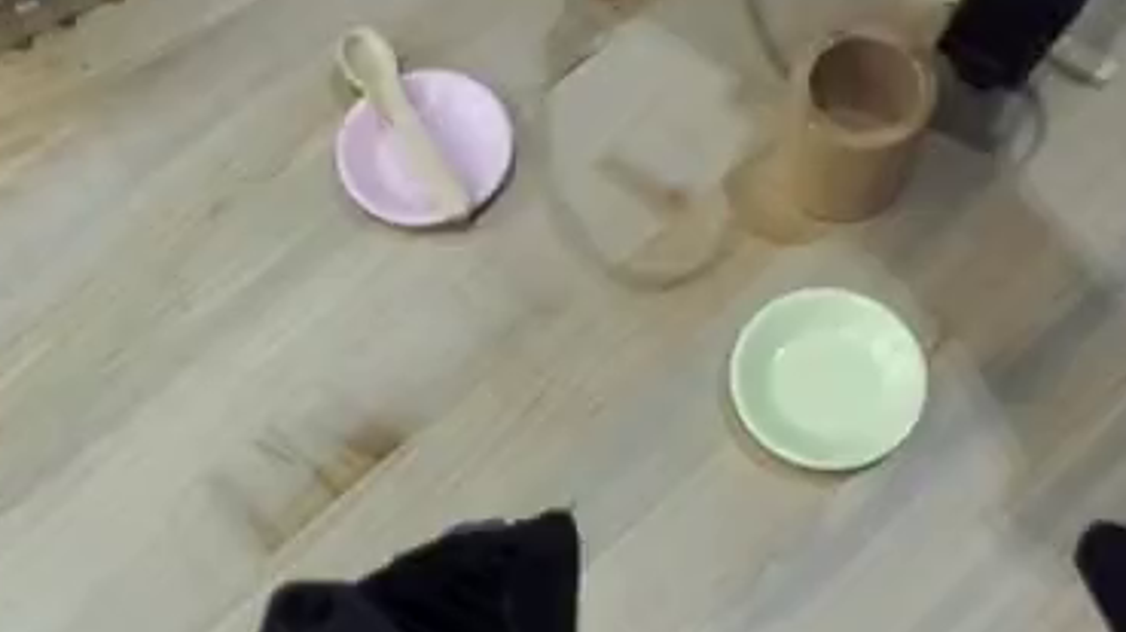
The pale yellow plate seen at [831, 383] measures 8.0 centimeters across.
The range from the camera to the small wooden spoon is 50.3 centimeters.
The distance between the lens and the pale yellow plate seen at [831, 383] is 46.0 centimeters.
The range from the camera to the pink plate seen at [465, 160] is 49.9 centimeters.
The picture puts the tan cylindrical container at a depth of 47.8 centimeters.
